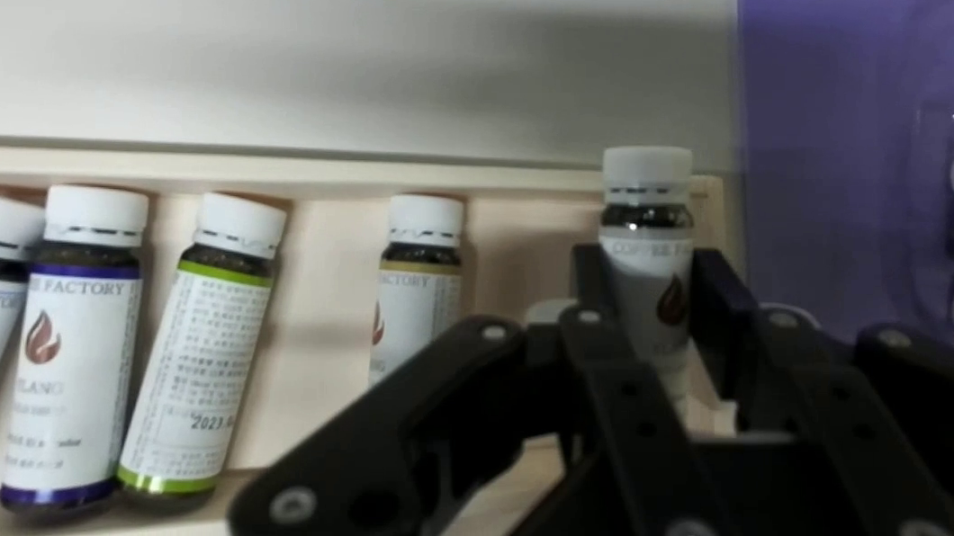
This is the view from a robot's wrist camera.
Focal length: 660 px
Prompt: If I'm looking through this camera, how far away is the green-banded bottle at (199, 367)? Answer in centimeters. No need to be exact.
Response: Around 17 cm.

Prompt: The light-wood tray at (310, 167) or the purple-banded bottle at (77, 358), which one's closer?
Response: That would be the purple-banded bottle.

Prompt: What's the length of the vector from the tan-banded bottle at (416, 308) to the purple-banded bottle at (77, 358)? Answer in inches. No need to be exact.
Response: Just about 3 in.

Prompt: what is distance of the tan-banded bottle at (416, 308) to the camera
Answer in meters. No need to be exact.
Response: Roughly 0.18 m.

